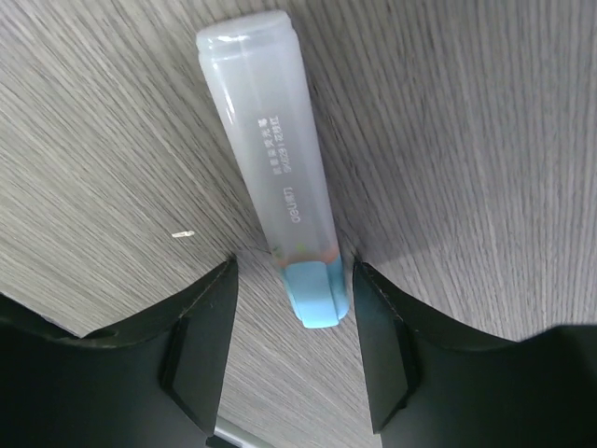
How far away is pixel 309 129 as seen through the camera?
3.80 inches

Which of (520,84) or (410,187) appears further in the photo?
(410,187)

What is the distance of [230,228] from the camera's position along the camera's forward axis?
135 millimetres

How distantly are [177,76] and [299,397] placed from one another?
0.729ft

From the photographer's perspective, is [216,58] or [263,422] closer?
[216,58]

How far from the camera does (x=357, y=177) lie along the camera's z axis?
120mm

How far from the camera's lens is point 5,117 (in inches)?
4.07

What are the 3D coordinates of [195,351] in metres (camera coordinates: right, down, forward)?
(-0.025, 0.031, 0.088)

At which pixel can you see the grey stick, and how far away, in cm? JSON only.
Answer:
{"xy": [266, 131], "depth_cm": 9.3}

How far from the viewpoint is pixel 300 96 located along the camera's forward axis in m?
0.091

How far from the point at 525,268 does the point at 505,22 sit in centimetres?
10.5

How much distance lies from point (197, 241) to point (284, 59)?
0.262 ft

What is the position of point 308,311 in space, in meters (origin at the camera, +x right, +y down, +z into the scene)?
(0.003, 0.034, 0.142)

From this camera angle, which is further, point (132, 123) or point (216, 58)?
point (132, 123)

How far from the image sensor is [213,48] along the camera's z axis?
8.1cm

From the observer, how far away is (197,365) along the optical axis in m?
0.090

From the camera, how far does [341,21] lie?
0.087 meters

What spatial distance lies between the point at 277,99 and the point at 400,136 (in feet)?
0.136
